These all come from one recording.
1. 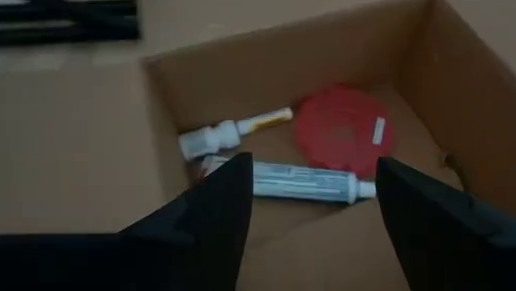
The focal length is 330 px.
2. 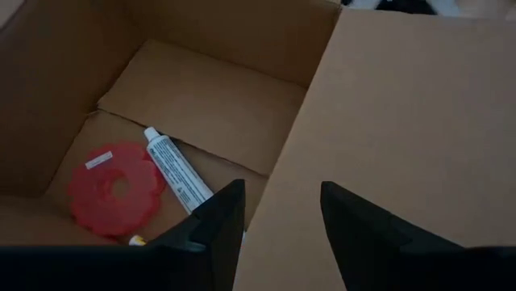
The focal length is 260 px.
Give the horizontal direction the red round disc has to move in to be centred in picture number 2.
Right.

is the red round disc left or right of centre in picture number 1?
Right.

